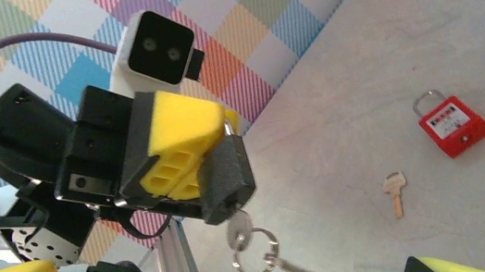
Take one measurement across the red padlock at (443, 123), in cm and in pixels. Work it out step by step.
Physical size ~ 3.9 cm
Endpoints: (430, 136), (465, 105)
Size in the image = sqrt((465 - 430)**2 + (136 - 105)**2) = 47 px
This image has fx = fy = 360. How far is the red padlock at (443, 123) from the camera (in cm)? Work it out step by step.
Depth = focal length * physical size / size in the image = 360 * 3.9 / 47 = 29.9 cm
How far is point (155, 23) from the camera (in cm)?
23.7
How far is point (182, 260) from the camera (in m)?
0.621
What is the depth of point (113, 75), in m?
0.244
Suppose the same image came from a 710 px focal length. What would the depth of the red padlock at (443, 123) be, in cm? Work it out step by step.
Depth = focal length * physical size / size in the image = 710 * 3.9 / 47 = 58.9 cm
